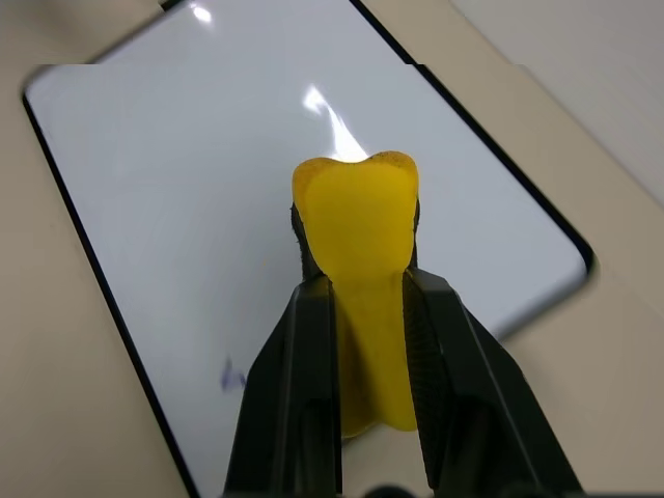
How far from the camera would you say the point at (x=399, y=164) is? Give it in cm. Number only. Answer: 10.1
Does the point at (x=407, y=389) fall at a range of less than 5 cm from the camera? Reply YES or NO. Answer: NO
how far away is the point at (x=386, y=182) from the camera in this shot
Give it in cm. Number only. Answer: 9.8
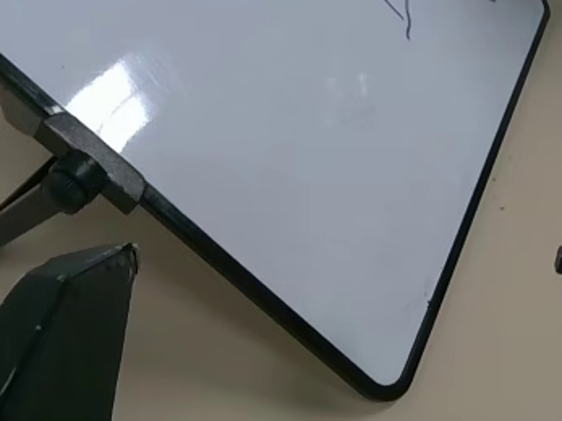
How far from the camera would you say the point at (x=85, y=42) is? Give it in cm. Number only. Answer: 19.1
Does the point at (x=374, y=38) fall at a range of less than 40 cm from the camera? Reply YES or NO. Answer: YES
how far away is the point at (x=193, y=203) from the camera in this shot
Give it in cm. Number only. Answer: 19.3
